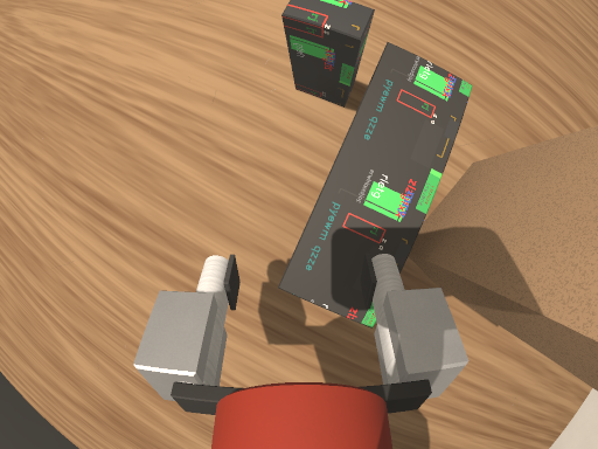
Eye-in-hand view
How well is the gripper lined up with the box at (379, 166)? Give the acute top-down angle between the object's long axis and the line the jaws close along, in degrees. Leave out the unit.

65

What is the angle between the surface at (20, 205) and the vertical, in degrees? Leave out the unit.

90

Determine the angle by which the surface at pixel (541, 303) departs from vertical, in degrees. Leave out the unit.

0

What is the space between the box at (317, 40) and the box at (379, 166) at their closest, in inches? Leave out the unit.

0.4

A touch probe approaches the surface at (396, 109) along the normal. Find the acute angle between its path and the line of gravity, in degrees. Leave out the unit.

0

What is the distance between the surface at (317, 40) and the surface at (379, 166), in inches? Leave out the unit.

3.0

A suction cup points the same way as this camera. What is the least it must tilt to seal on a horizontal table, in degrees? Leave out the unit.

4

